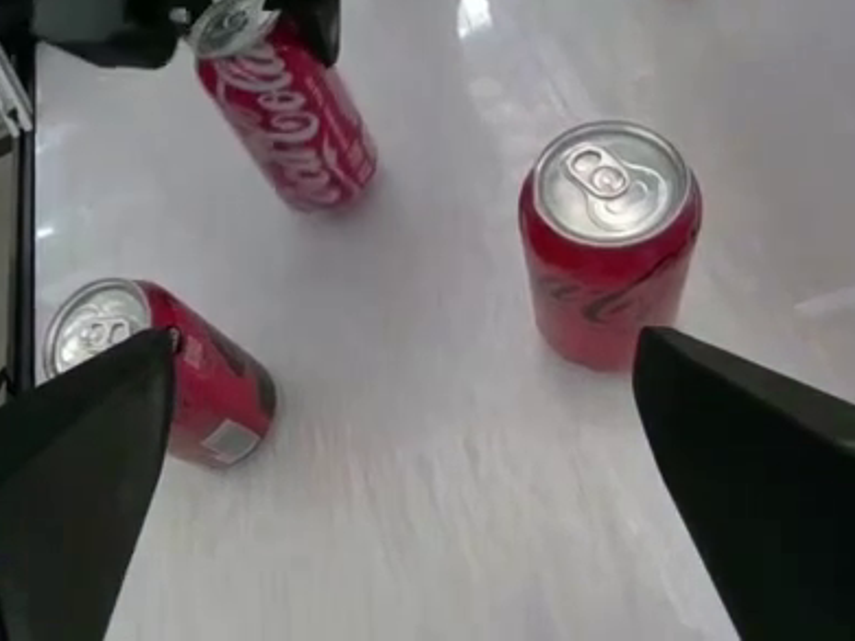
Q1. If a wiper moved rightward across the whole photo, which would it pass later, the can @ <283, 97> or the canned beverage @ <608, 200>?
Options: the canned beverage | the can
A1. the canned beverage

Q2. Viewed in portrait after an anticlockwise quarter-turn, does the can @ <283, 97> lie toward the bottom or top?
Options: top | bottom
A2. bottom

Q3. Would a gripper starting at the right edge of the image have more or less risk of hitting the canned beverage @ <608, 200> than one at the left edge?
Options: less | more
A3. more

